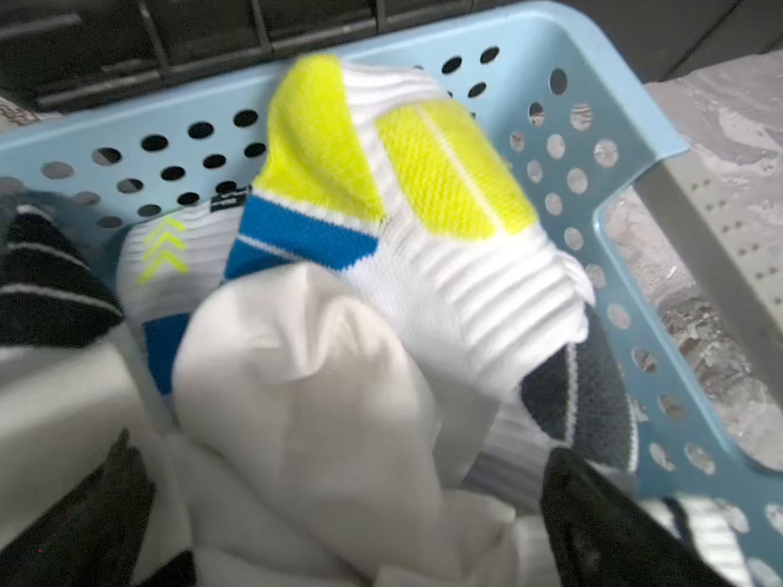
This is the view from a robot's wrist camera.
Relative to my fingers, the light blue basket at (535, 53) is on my right.
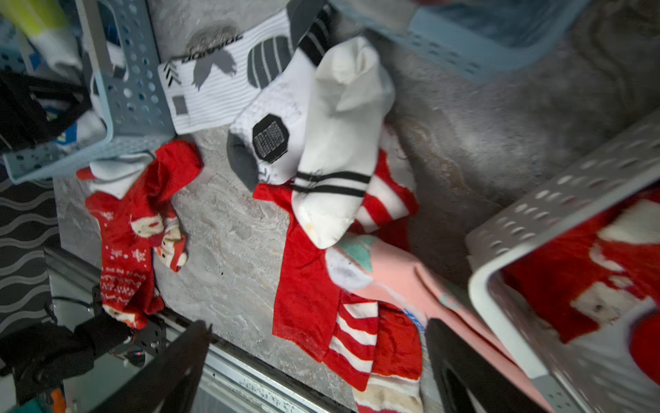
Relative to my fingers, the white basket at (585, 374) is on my right.
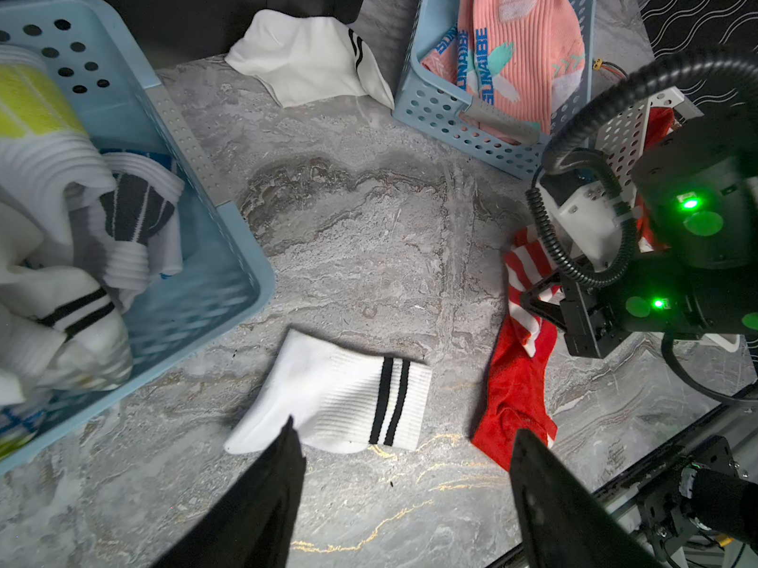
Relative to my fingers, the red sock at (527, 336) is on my right.
